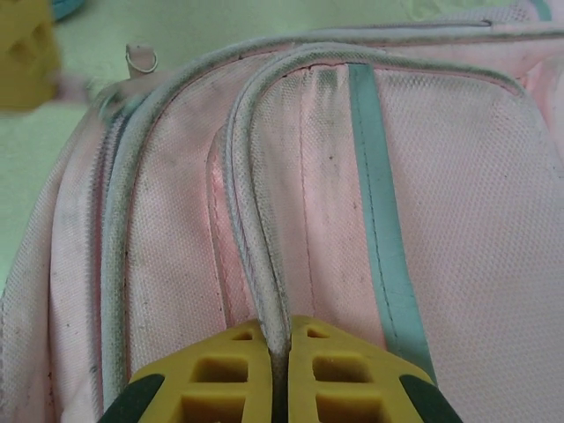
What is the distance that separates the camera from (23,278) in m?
0.100

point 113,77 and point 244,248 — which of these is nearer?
point 244,248

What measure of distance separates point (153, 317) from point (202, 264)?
0.019 metres

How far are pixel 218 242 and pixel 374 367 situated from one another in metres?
0.055

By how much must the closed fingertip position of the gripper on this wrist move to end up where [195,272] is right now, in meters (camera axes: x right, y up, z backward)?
(-0.026, 0.018, -0.003)

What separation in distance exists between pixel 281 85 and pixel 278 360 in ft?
0.252

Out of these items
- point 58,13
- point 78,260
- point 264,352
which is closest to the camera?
point 264,352

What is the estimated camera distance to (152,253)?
0.309 ft

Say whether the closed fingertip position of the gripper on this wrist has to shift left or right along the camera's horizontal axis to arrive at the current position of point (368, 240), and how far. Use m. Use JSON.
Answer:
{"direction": "right", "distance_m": 0.025}

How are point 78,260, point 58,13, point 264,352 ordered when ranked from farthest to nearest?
point 58,13
point 78,260
point 264,352

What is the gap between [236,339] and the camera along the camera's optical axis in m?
0.078

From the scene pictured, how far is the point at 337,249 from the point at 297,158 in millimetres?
31

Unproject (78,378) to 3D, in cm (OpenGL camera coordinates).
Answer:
(-5.7, -4.7, -9.4)

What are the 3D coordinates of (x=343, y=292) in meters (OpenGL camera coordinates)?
(0.017, -0.024, -0.101)

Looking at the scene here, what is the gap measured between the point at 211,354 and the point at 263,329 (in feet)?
0.045

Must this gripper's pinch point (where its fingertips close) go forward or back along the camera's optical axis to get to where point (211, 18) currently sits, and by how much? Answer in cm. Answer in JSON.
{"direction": "forward", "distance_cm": 15.7}

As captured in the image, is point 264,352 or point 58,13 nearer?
point 264,352

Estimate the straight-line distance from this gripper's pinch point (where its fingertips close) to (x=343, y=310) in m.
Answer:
0.018

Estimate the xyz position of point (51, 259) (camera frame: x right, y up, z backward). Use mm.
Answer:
(-70, -15, -102)

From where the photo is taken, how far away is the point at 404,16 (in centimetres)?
28.0

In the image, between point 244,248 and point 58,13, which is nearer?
point 244,248

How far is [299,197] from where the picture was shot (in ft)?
0.346

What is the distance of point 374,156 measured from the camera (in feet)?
0.361

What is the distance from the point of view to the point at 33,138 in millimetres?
205

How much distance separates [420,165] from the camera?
116 millimetres

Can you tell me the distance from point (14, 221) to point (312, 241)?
0.590 ft

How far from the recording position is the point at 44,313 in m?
0.101
